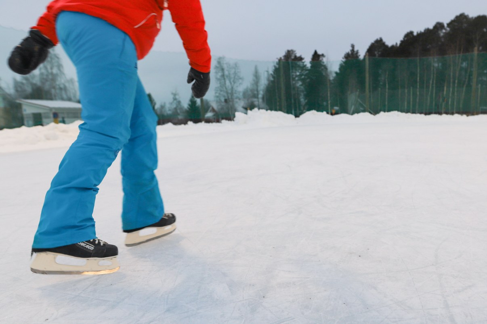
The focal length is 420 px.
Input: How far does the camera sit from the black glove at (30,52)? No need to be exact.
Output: 160 centimetres
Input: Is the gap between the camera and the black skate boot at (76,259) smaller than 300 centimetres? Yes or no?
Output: yes
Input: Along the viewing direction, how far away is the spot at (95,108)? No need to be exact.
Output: 146 centimetres
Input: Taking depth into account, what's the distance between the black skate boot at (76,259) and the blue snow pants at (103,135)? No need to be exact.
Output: 43 centimetres
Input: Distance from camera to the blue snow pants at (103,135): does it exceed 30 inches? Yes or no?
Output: yes
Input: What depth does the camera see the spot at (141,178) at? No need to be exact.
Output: 162 centimetres
